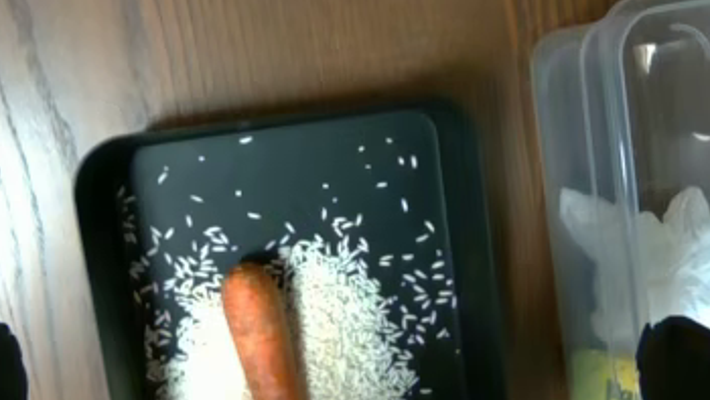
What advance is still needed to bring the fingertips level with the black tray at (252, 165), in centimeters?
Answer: About 22.2 cm.
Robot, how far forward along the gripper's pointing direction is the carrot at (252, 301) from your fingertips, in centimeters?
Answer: 17.7 cm more.
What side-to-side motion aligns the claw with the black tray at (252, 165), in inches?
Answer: For the black tray at (252, 165): 1.5 in to the left.
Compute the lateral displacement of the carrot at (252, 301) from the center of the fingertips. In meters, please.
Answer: About 0.036 m to the left, I think.
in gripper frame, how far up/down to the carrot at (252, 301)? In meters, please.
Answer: The gripper's vertical error to the carrot at (252, 301), expressed in its own frame, is 0.145 m down.
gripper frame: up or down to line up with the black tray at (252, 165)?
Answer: In the gripper's frame, the vertical direction toward the black tray at (252, 165) is down.
